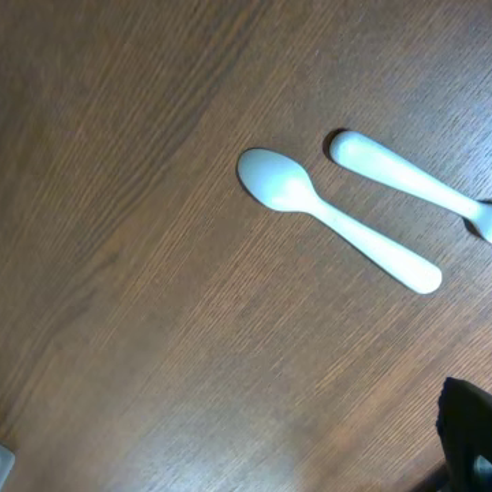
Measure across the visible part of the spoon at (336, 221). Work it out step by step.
Real size: about 16.0 cm
Edges: (240, 157), (435, 287)
Size in pixels = sqrt((435 - 240)^2 + (287 - 157)^2) = 234 px
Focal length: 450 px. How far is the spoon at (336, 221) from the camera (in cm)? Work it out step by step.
Depth = focal length * real size / size in pixels = 450 * 16.0 / 234 = 30.8 cm
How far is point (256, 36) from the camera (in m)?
0.27
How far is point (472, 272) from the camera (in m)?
0.30
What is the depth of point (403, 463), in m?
0.36
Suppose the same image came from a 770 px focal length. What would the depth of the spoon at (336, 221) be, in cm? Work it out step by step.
Depth = focal length * real size / size in pixels = 770 * 16.0 / 234 = 52.6 cm
